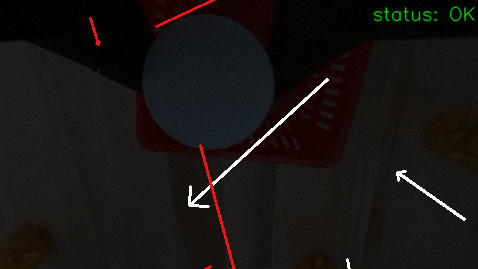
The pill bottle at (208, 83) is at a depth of 81 mm.
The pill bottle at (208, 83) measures 45 mm across.
